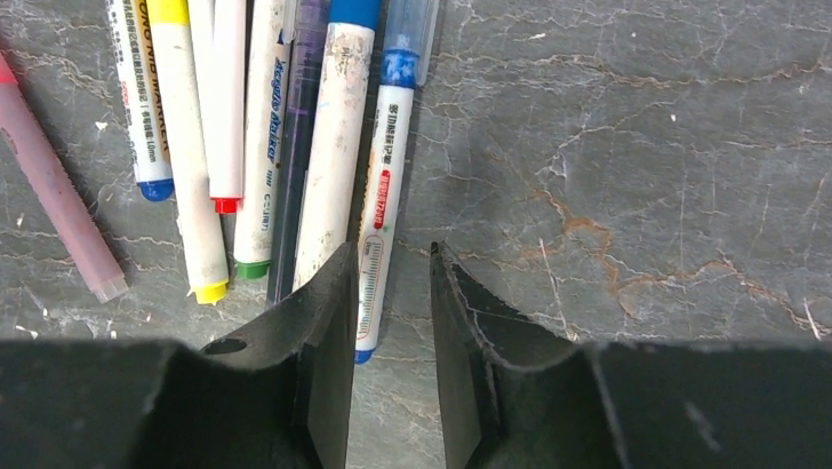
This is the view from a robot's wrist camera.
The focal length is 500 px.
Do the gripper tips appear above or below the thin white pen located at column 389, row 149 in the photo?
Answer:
below
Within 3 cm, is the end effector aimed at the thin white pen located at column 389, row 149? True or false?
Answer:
true
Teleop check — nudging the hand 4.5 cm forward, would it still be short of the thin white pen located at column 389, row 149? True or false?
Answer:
false
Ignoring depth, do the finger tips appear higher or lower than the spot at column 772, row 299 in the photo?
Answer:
higher
